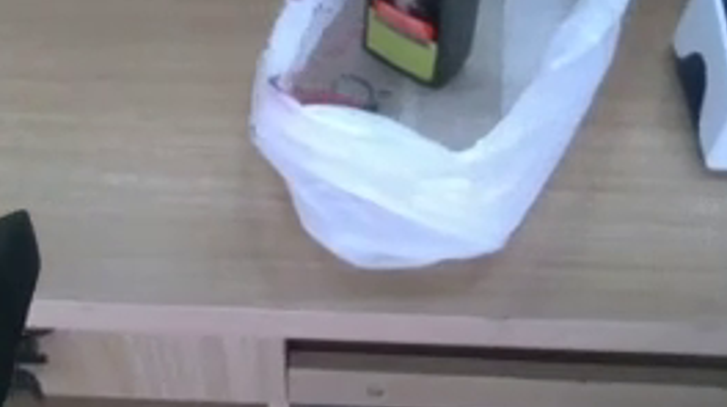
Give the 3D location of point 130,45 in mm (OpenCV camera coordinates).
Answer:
(-150, -100, 588)

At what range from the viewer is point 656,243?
516 millimetres

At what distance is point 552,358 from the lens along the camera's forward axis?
1.854 ft

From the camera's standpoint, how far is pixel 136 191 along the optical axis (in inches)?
20.23

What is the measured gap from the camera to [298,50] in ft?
1.48

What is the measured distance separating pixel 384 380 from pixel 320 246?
0.12 meters

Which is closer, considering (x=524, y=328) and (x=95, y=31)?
(x=524, y=328)

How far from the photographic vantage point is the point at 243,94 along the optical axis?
1.858 ft

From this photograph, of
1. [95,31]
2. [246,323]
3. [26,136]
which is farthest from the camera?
[95,31]

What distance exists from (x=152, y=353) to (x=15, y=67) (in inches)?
7.93

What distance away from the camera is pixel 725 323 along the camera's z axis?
0.49 m

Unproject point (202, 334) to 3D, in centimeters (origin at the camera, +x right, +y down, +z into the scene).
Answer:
(-8.8, 7.2, 48.9)

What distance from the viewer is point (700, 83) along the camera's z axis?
557mm

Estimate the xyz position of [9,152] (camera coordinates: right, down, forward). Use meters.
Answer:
(-0.208, -0.029, 0.527)

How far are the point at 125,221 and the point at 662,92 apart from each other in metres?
0.34

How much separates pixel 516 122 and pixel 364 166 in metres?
0.07

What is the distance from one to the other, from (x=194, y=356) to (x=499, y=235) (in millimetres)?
197

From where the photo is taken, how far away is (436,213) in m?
0.45

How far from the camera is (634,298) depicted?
1.616ft

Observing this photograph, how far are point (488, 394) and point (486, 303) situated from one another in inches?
4.70

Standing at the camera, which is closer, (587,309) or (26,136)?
(587,309)

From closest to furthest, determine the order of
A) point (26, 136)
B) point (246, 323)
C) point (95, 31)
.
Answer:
point (246, 323) < point (26, 136) < point (95, 31)
